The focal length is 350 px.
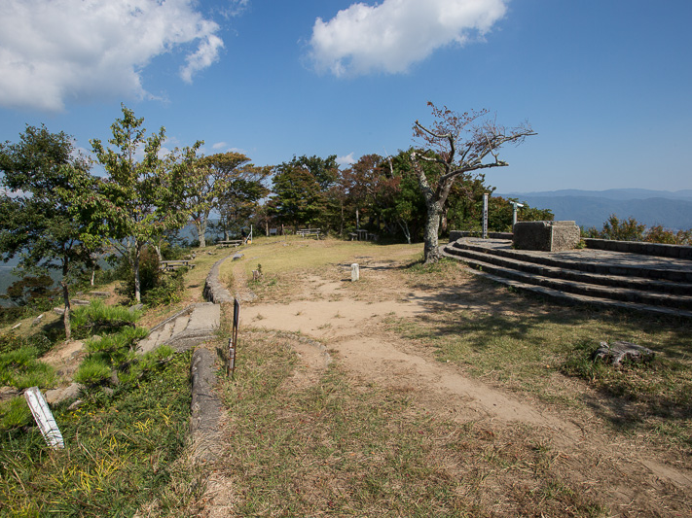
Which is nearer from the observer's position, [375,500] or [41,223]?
[375,500]

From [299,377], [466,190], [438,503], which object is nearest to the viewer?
[438,503]

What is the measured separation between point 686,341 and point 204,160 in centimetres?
2850

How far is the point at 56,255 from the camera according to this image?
10516 millimetres

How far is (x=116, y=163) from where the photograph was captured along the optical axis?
8.56 m

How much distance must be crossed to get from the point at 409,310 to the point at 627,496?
4.92 metres

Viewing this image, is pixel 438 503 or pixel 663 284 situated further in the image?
pixel 663 284

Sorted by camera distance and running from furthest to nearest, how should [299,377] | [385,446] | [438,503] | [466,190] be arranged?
[466,190], [299,377], [385,446], [438,503]

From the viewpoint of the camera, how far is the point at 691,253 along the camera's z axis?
8.05 metres

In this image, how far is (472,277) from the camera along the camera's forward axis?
9670 mm

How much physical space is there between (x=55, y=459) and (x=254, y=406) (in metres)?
1.60

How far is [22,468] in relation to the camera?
8.16ft

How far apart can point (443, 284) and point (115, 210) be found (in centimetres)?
866

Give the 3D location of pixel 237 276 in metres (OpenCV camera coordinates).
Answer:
(-3.97, 0.64, 12.46)

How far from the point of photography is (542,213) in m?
17.7

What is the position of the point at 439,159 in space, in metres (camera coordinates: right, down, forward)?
(2.99, -3.21, 11.31)

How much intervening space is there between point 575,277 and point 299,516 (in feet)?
24.5

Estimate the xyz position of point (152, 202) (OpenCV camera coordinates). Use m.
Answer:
(-5.33, -1.55, 9.25)

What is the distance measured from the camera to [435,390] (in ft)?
12.5

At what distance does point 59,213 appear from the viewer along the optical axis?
10.7m

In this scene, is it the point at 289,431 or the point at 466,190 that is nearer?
the point at 289,431

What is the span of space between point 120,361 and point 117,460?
1593 mm

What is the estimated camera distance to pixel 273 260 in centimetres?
1604
